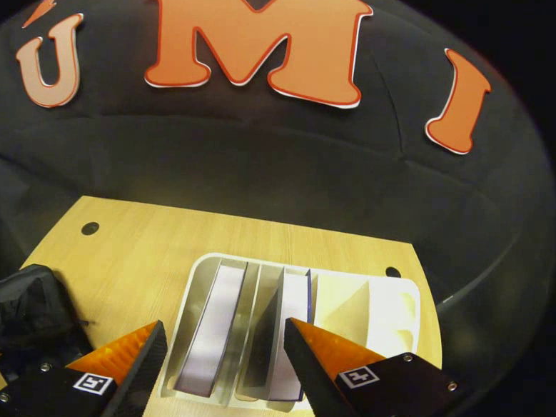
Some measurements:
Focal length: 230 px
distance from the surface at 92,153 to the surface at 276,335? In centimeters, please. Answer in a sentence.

The surface at 92,153 and the surface at 276,335 are 60 centimeters apart.

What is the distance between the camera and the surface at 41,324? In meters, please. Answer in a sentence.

From where the picture was taken, the surface at 41,324 is about 0.18 meters away.

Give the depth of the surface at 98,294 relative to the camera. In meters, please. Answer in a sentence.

The surface at 98,294 sits 0.33 meters from the camera.

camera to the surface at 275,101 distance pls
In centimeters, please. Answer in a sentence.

The camera is separated from the surface at 275,101 by 35 centimeters.

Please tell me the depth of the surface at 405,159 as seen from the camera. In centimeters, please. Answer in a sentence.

Along the camera's viewing axis, the surface at 405,159 is 40 centimeters out.

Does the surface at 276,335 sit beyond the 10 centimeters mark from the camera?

yes

